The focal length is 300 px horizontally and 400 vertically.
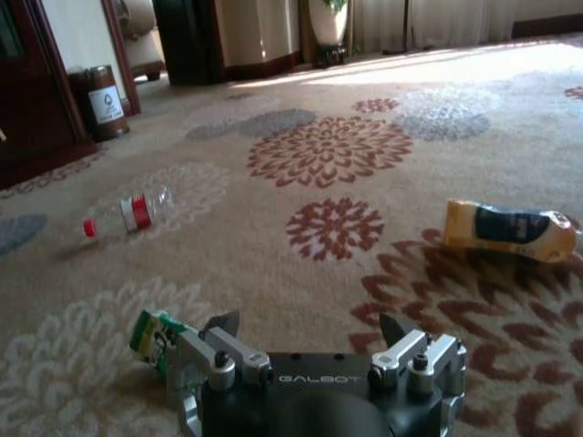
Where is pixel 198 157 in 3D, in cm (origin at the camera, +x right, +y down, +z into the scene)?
(-36.3, -17.8, 111.2)

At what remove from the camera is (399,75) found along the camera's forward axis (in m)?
1.761

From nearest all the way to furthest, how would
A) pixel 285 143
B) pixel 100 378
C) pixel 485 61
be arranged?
pixel 100 378
pixel 285 143
pixel 485 61

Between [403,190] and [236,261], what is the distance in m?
0.404

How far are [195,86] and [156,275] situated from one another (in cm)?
231.0

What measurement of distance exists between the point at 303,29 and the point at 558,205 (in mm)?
2584

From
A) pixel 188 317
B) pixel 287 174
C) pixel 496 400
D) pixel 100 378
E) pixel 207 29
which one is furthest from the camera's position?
pixel 207 29

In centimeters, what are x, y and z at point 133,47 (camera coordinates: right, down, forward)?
(-184.4, -148.8, 337.8)

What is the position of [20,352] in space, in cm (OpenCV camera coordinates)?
(-44.1, 15.9, 47.7)

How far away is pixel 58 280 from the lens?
2.027 ft

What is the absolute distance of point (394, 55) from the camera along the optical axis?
240.1 centimetres

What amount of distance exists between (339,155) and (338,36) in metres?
1.694

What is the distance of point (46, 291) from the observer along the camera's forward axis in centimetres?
59.4

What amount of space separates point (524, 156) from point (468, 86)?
71.0cm

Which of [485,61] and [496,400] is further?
[485,61]

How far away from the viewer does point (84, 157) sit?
1341 mm

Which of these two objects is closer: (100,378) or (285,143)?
(100,378)

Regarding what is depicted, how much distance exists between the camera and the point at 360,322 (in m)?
0.427

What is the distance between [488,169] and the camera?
715mm

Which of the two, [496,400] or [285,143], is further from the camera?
[285,143]

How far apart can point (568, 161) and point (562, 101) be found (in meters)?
0.460

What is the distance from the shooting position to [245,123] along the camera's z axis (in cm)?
138.8

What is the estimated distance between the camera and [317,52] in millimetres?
2421
